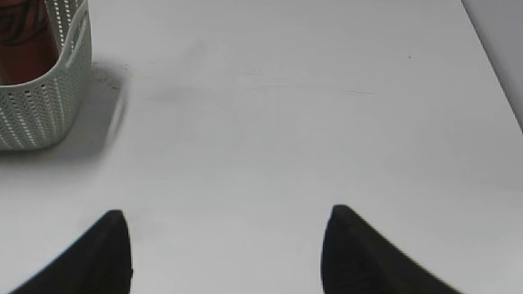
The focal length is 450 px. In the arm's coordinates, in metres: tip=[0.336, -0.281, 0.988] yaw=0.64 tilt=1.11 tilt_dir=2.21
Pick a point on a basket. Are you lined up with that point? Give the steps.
Basket: pixel (28, 116)
Going straight down, the gripper lands: below the picture
Gap right in the picture ~ -0.145 m
Gap up in the picture ~ 0.179 m
Picture right, in the arm's axes = (cos(yaw), sin(yaw)) = (cos(0.64), sin(0.64)) = (0.802, 0.597)
Picture up, in the arm's axes = (-sin(yaw), cos(yaw)) = (-0.597, 0.802)
Move = gap right * picture right + gap up * picture up = -0.145 * (0.802, 0.597) + 0.179 * (-0.597, 0.802) = (-0.223, 0.057) m
Goal = tip + move = (0.336, -0.281) + (-0.223, 0.057) = (0.113, -0.224) m
Length of the move = sqrt((-0.223)**2 + 0.057**2) = 0.230 m
Lined up (within 0.02 m)? 0.230 >= 0.02, so no
